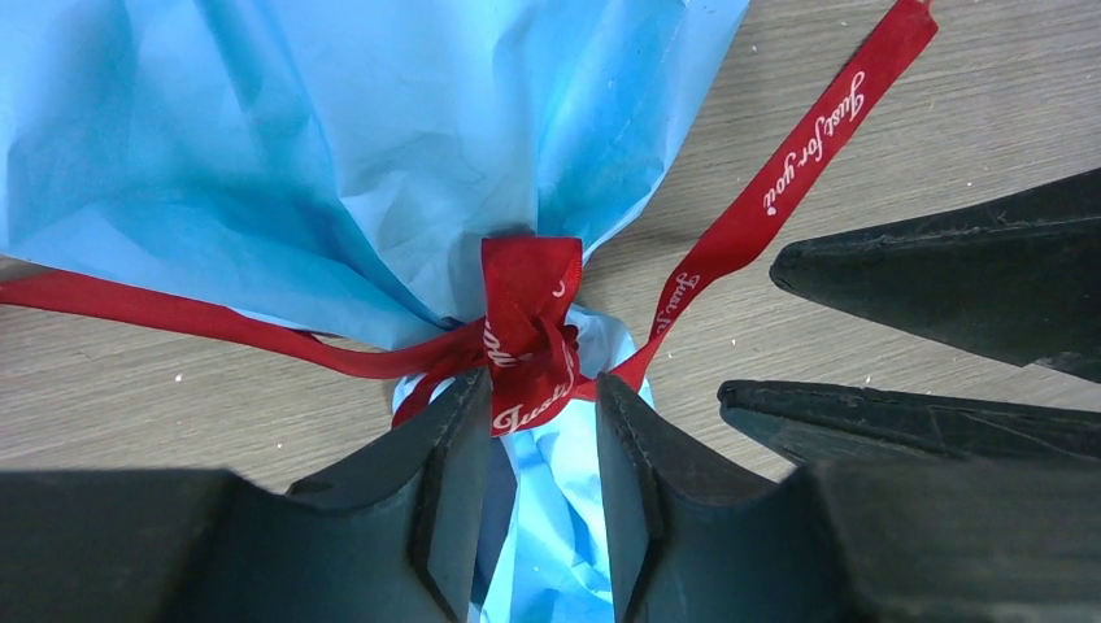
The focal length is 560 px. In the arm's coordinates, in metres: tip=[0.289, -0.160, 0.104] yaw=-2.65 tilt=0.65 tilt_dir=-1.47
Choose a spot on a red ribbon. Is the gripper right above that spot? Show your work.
Red ribbon: at (521, 340)
Going straight down, the gripper lands at: (537, 379)
Error right in the image ≈ -0.004 m
Error up in the image ≈ 0.011 m
Image right, in the arm's axes = (cos(yaw), sin(yaw)) = (cos(-2.65), sin(-2.65)) = (-0.882, -0.472)
Image up, in the arm's axes = (-sin(yaw), cos(yaw)) = (0.472, -0.882)
Move = error right * image right + error up * image up = -0.004 * (-0.882, -0.472) + 0.011 * (0.472, -0.882) = (0.009, -0.008) m
New position = tip + move = (0.289, -0.160) + (0.009, -0.008) = (0.298, -0.168) m
Distance to move = sqrt(0.009^2 + (-0.008)^2) = 0.012 m
Lined up (within 0.02 m)? 0.012 < 0.02, so yes
